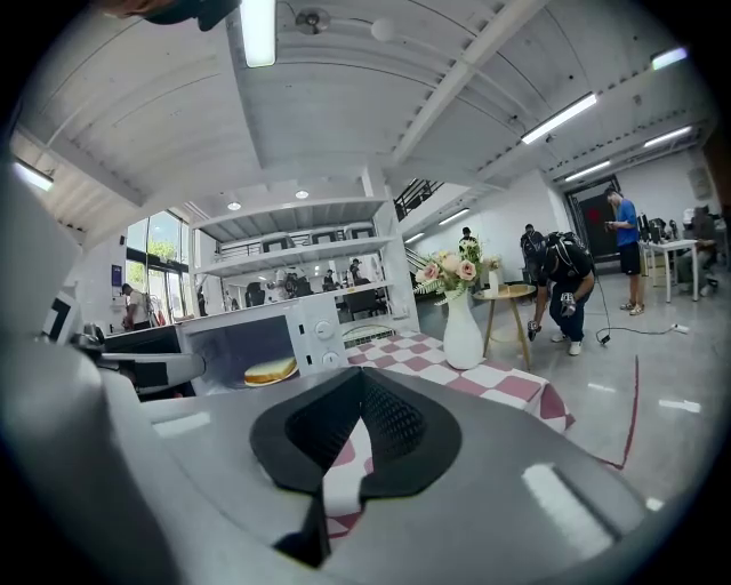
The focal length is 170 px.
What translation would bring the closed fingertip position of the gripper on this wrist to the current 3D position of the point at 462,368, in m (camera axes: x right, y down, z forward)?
(0.248, 0.156, 0.256)

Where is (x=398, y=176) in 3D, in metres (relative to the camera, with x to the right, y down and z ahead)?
(0.569, -1.758, 2.550)

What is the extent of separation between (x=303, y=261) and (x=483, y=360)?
180.3 centimetres

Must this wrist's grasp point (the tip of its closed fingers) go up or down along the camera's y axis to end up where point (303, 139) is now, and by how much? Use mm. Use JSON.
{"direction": "up", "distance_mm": 1824}

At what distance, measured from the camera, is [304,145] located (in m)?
1.80

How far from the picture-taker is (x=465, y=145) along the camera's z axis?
2.09 m

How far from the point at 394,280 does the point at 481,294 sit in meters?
0.91

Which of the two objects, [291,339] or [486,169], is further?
[486,169]

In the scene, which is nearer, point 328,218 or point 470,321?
point 470,321

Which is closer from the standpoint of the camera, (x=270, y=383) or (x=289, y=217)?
(x=270, y=383)

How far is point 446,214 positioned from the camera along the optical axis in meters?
4.76

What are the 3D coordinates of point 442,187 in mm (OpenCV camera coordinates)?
(2028, -2442, 3866)

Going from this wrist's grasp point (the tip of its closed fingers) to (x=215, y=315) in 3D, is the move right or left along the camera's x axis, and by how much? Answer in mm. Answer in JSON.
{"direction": "left", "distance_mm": 342}

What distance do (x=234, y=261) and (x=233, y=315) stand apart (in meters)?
1.27

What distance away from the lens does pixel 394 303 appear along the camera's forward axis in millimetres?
1975

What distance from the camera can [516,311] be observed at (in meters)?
1.28

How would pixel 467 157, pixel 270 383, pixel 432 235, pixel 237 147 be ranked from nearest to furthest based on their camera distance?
pixel 270 383 → pixel 237 147 → pixel 467 157 → pixel 432 235

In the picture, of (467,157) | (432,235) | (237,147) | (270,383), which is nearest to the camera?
(270,383)

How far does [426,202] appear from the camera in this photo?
452.5 cm

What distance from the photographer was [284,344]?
43.8 centimetres

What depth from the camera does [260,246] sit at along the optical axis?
1.46 m

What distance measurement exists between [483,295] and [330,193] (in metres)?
4.86

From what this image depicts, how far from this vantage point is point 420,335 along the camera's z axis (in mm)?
680

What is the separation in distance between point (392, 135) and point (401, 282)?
6.527ft

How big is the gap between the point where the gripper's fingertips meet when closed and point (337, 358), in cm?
28.7

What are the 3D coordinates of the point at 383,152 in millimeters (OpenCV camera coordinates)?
(297, -1966, 2222)

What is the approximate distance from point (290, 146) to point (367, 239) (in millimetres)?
1625
